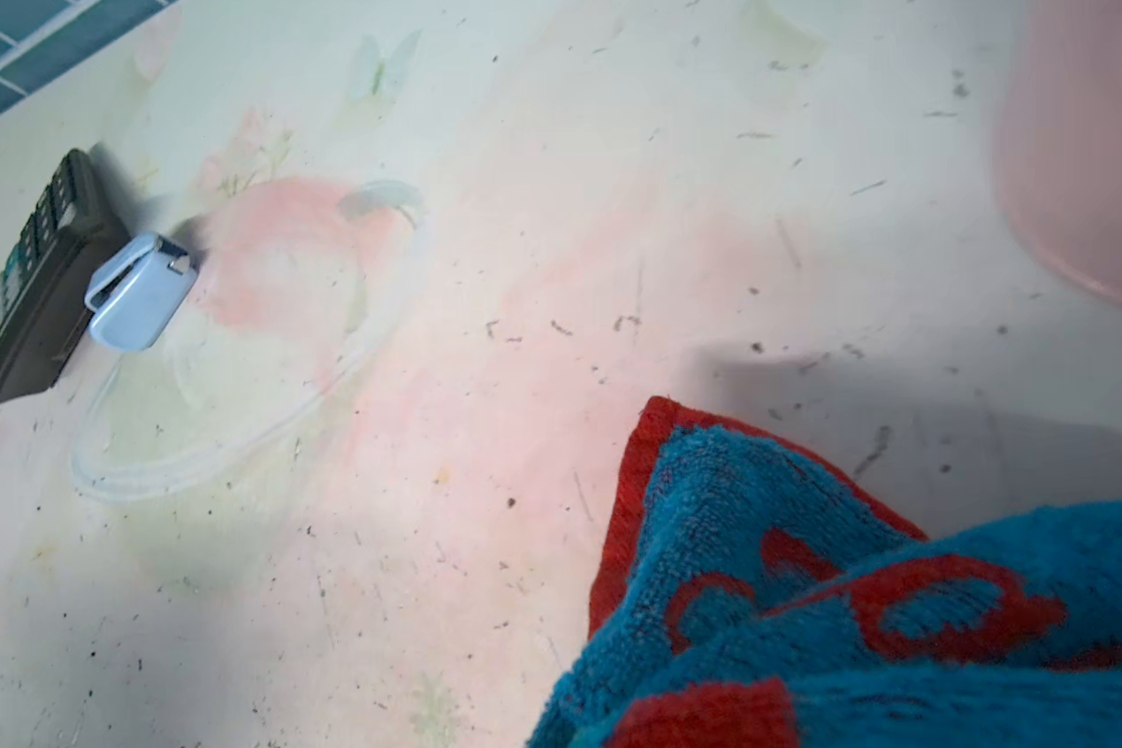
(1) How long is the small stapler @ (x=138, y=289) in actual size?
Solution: 6.3 cm
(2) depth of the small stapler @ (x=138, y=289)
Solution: 31.1 cm
